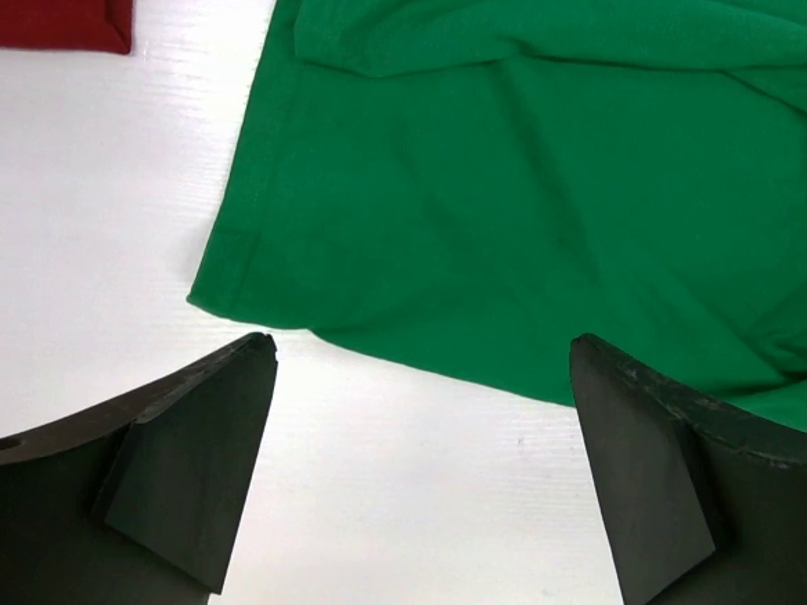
Q1. How big is the gap between the gripper tips and the green t-shirt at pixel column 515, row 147?
A1. about 14.7 cm

